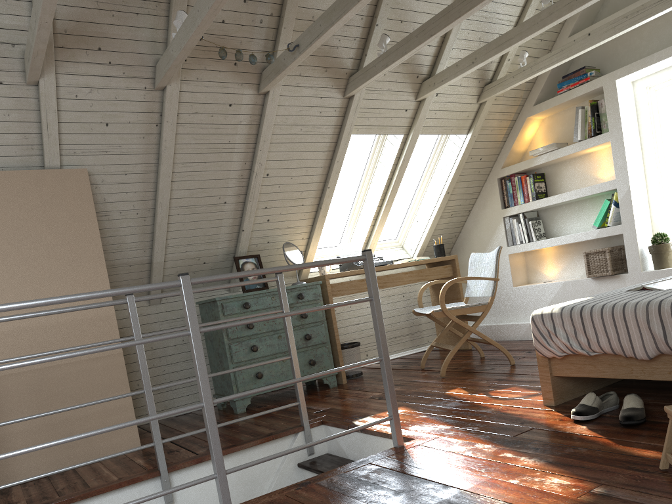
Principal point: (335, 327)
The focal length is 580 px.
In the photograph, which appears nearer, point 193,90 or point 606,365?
point 606,365

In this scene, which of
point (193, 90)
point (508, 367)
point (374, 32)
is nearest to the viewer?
point (193, 90)

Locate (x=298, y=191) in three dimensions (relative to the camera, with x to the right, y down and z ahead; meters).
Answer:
(-0.26, -0.95, 4.02)

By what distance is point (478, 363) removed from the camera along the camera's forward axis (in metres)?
4.12

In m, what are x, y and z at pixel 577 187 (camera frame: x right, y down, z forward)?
(1.90, -1.10, 4.54)

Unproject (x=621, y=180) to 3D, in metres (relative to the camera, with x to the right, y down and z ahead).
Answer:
(1.99, -1.02, 4.02)

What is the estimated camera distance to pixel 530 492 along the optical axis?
170cm

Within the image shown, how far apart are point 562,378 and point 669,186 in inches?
90.1

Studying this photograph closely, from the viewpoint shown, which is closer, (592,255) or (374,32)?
(374,32)

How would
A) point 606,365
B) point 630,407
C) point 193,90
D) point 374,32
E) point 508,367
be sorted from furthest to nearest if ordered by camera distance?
point 508,367
point 374,32
point 193,90
point 606,365
point 630,407

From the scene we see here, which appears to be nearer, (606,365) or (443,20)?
(606,365)

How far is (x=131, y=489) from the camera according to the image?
2638mm

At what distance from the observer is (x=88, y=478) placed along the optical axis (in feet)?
9.02

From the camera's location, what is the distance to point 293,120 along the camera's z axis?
3586mm

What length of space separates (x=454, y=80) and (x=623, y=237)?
5.78 ft

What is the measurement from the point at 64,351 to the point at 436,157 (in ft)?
11.1

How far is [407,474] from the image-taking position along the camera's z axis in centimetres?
205

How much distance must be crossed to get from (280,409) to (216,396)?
1.12 m

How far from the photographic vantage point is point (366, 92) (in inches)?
146

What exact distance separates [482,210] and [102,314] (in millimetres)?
3400

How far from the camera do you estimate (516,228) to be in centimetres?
486

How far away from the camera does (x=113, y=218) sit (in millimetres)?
3437

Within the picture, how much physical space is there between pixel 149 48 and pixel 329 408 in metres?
2.14
